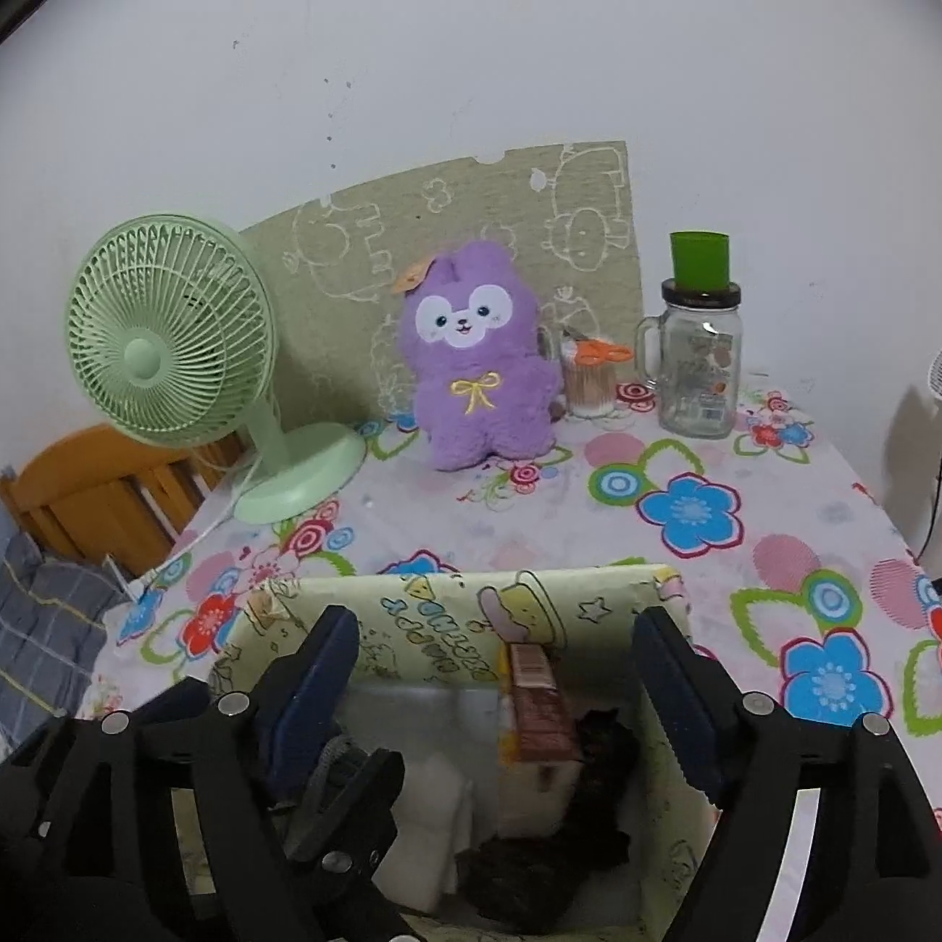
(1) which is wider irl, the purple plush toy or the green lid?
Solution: the purple plush toy
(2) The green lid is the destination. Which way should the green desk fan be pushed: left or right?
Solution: right
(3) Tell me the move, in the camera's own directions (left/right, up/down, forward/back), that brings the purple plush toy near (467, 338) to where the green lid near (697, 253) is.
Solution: right 0.187 metres, up 0.057 metres, back 0.082 metres
